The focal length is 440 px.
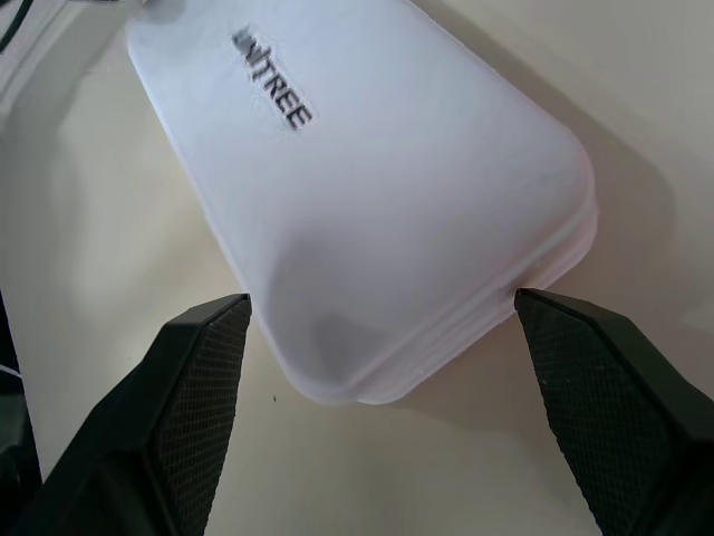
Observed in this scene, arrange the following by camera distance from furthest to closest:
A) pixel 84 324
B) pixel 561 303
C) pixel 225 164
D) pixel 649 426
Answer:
pixel 84 324, pixel 225 164, pixel 561 303, pixel 649 426

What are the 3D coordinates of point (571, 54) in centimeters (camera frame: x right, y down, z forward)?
(6.4, -6.2, 12.6)

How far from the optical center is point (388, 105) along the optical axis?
0.112 metres

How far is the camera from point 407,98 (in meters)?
0.110

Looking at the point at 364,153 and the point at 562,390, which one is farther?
the point at 364,153

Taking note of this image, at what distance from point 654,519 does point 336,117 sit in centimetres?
10.4

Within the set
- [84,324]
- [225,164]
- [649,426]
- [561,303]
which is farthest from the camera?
[84,324]

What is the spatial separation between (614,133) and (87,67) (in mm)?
297

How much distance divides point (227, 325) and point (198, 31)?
12.8 centimetres

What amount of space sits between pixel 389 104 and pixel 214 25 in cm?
8.8

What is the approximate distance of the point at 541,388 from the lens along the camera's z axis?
8.6 centimetres

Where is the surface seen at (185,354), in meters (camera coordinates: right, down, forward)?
(-0.025, 0.013, 0.068)

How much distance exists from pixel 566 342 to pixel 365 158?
0.061 meters

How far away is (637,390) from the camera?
2.44 inches

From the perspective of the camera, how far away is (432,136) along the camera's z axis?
103mm

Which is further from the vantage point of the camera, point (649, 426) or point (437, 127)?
point (437, 127)

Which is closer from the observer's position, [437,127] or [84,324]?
[437,127]

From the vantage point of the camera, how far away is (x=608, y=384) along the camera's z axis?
0.067 metres

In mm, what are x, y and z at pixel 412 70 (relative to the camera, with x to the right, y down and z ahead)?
(16, -51, 113)

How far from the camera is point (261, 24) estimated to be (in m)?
0.143

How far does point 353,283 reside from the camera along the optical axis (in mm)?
97

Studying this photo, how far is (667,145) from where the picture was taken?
10.8cm

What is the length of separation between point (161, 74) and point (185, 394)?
13.8cm
